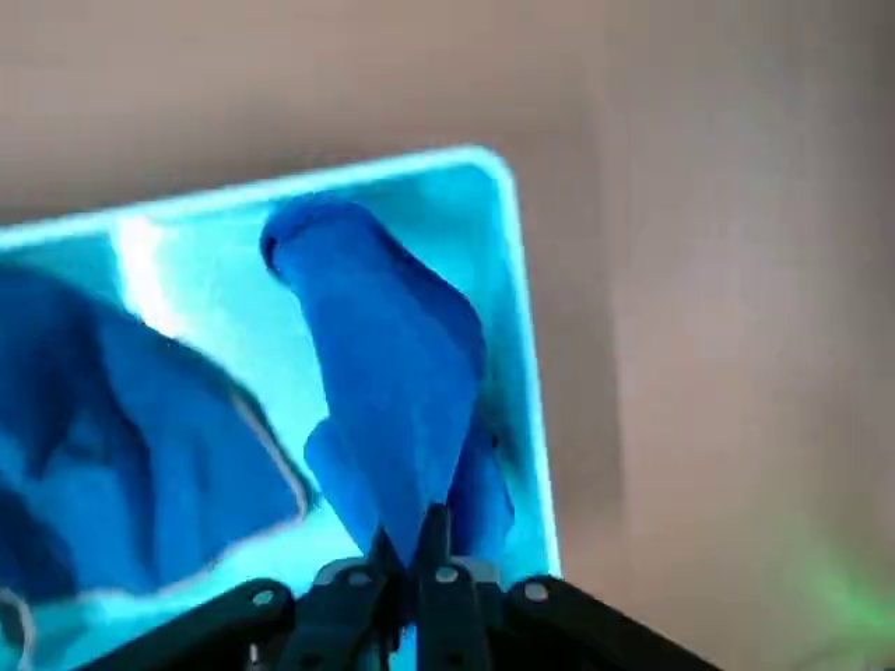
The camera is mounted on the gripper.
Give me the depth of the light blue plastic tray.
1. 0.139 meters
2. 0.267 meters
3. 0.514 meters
2
